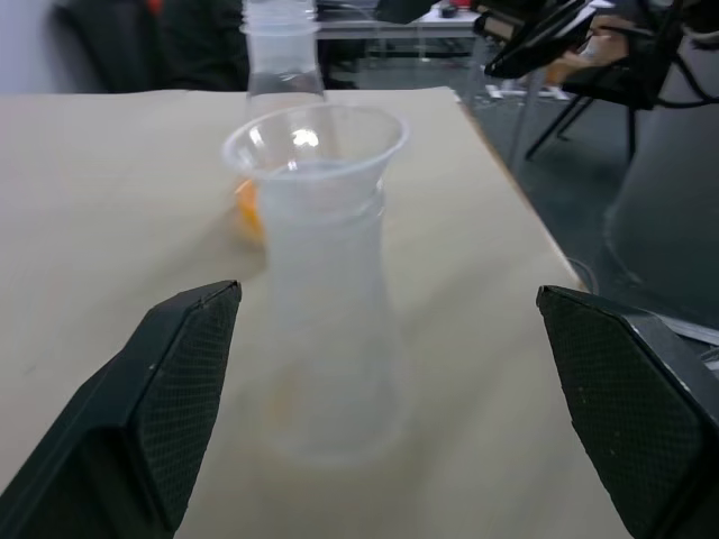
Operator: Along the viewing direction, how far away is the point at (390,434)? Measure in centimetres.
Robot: It's about 20.1 centimetres away.
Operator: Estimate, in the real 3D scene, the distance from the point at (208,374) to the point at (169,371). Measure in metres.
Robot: Somewhere around 0.016 metres.
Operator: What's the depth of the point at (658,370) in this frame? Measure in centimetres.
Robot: The depth is 6.4 centimetres.
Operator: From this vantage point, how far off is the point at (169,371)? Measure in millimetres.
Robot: Roughly 65 millimetres from the viewpoint.
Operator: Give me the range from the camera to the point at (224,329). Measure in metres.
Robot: I'd say 0.090 metres.
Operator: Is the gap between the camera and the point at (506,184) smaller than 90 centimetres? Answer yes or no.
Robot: Yes.
